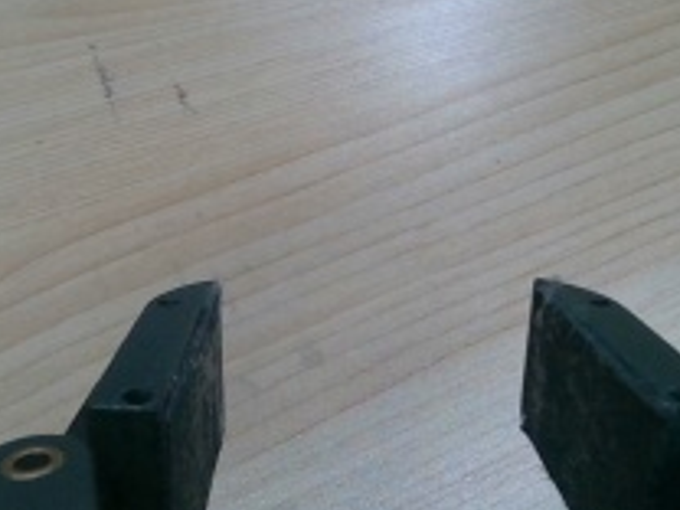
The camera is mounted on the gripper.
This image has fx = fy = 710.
Prompt: In terms of depth, which comes first from the camera: the spot at pixel [599, 237] or the spot at pixel [563, 24]?
Response: The spot at pixel [599, 237]

Prompt: What's the range from the camera to the spot at pixel [181, 187]?
Response: 0.197 meters

Prompt: between the spot at pixel [439, 197] and the spot at pixel [47, 403] which is further from camera
Response: The spot at pixel [439, 197]

